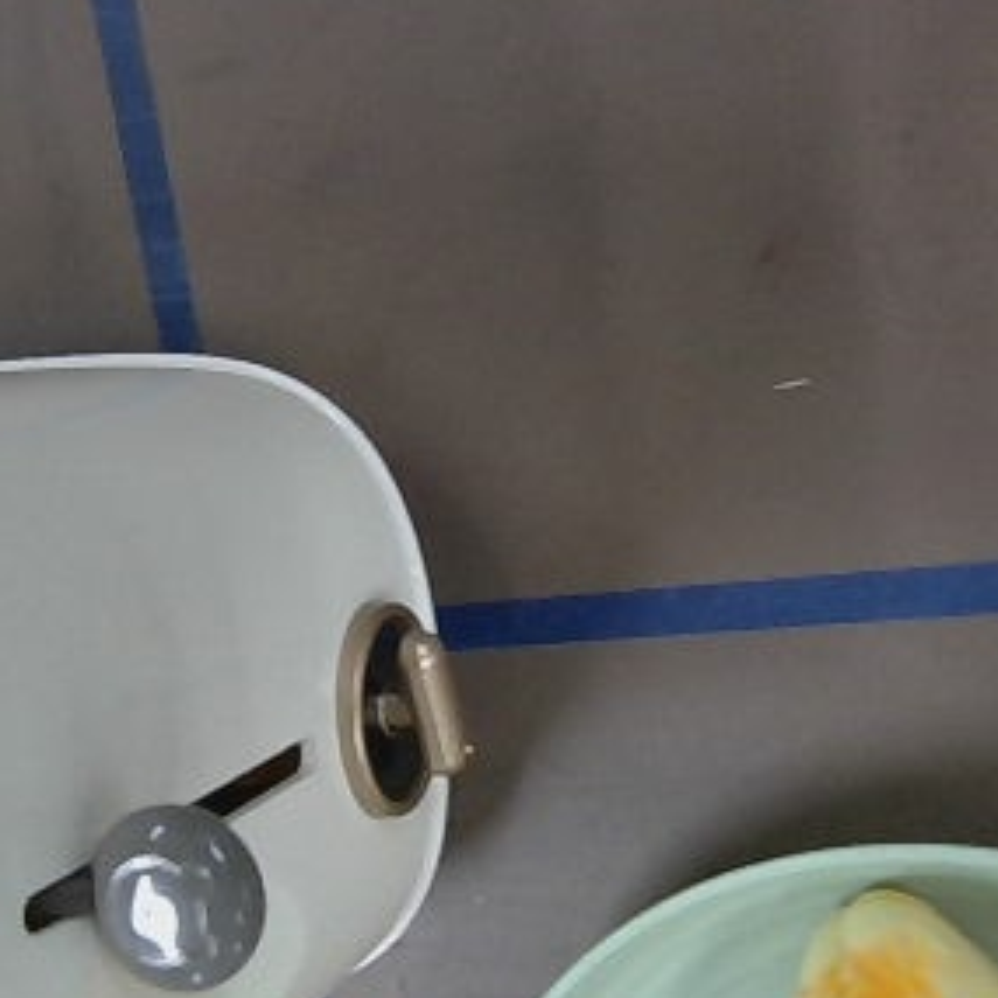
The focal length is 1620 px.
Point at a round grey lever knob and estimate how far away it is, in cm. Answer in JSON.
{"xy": [176, 877], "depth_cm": 20.7}
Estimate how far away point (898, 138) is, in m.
0.290
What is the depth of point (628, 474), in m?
0.323
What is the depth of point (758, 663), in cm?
32.4
